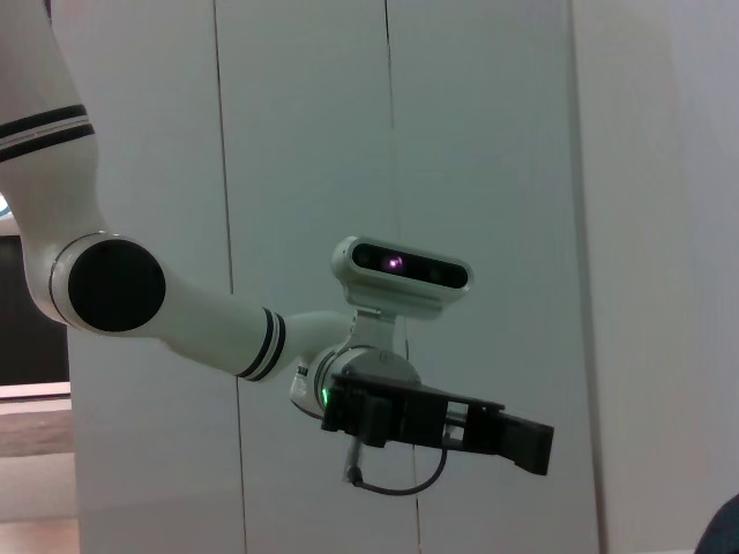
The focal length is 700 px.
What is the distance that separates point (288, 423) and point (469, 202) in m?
0.612

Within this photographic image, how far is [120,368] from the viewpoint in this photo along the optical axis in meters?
1.542

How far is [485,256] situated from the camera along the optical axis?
56.51 inches

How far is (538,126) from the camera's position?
4.635 ft

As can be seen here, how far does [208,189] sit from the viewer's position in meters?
1.490

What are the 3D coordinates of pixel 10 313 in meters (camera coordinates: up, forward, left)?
(-0.241, 5.023, 2.604)

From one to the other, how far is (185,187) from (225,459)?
1.959 feet

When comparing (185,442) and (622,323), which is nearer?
(622,323)

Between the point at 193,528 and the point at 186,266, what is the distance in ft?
1.881

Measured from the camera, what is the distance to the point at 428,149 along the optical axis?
1.441 metres

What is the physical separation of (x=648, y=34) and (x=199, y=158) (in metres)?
0.901

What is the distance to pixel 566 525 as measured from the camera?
4.714ft

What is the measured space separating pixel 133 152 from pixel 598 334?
3.363 feet

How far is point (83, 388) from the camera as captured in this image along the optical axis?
1.547 meters

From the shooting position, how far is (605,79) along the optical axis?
1.234 metres

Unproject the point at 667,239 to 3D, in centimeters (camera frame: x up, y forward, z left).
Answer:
(5.9, 103.1, -42.6)

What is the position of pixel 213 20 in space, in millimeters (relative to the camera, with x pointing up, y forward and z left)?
(543, 1474, 343)

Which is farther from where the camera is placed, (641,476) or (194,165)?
(194,165)

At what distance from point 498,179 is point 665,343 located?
51.1 centimetres

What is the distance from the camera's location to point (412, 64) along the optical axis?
143.8 centimetres

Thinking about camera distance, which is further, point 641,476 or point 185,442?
point 185,442
